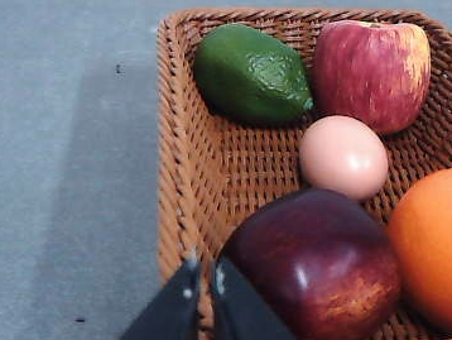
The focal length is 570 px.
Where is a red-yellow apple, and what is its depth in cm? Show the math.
Location: (373, 73)
Edges: (312, 75), (430, 81)
Apparent span = √((430 − 312)² + (81 − 75)²) = 118 px
Real span ≈ 6.8 cm
Depth = focal length × real span ÷ apparent span = 570 × 6.8 ÷ 118 = 32.8 cm
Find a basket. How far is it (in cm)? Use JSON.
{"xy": [186, 166], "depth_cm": 24.4}
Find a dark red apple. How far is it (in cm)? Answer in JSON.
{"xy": [320, 261], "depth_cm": 19.6}
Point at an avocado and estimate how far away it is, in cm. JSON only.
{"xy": [253, 73], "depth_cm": 34.5}
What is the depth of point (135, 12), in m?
0.568
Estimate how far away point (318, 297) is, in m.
0.192
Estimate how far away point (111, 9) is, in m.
0.569
